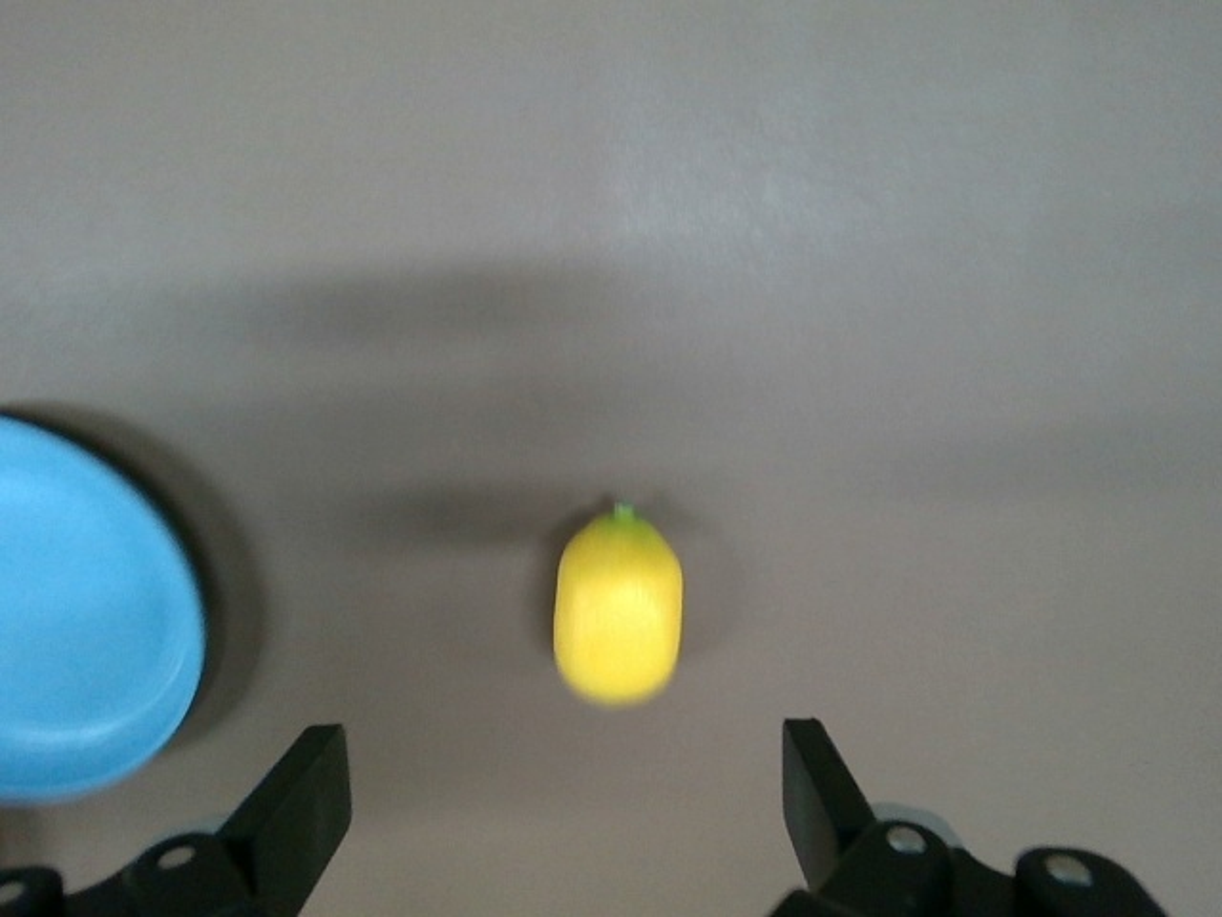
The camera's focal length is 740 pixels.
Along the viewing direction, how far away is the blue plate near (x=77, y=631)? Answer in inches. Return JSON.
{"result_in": 14.6}
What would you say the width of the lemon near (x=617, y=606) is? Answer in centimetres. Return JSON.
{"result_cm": 5.7}
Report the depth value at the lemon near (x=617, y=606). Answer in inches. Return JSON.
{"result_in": 12.4}
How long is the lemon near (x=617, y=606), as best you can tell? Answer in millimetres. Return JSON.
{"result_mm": 93}
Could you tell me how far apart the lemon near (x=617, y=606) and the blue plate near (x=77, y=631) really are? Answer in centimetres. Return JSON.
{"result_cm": 28.0}
